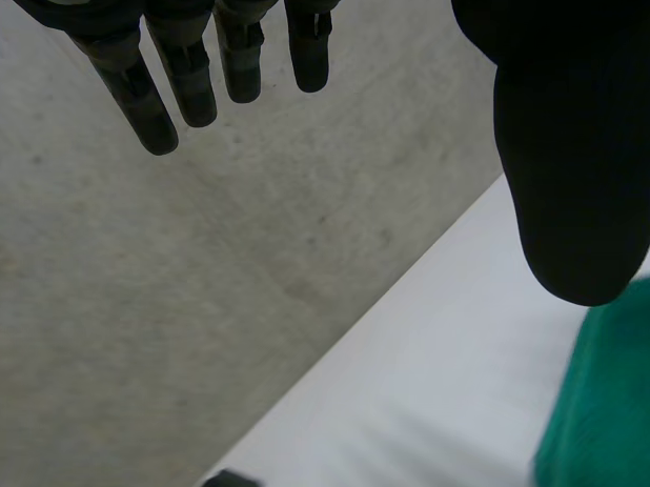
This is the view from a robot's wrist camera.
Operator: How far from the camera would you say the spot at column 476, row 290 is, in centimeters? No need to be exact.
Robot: 49 centimeters.
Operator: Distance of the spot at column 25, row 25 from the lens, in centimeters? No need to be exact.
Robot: 58 centimeters.
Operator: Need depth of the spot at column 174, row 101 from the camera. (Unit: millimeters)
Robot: 631 millimeters.
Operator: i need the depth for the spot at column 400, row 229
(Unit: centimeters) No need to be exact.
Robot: 74 centimeters.
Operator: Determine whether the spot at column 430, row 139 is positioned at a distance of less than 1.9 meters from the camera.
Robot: Yep.
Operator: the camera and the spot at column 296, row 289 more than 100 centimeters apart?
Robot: Nope.
